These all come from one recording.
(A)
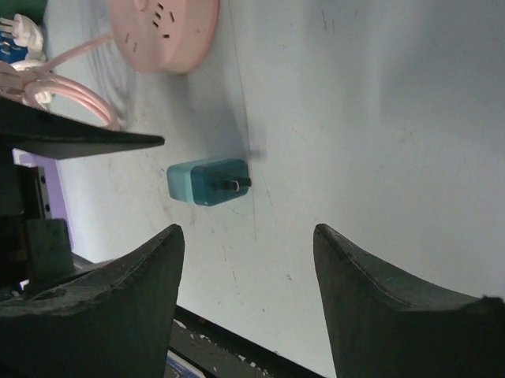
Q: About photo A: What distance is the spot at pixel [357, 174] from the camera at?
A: Around 7.4 inches.
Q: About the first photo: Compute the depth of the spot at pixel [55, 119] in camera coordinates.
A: Around 7.5 inches.
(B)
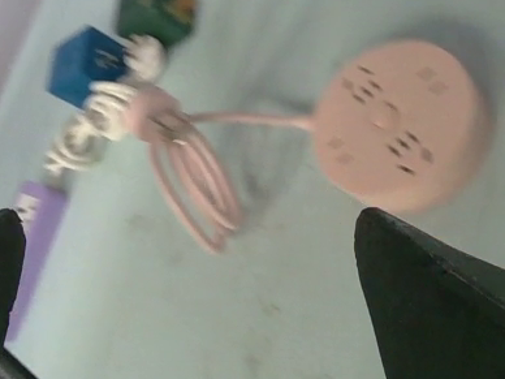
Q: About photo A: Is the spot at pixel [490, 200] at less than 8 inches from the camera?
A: Yes.
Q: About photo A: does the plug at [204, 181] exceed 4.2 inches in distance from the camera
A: Yes.
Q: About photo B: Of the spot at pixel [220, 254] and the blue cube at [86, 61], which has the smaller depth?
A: The spot at pixel [220, 254].
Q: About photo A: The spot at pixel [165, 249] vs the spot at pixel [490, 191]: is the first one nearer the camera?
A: Yes.
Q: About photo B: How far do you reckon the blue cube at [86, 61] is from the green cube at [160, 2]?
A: Around 3.8 inches.
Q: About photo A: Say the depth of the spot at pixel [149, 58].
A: Around 9.6 inches.
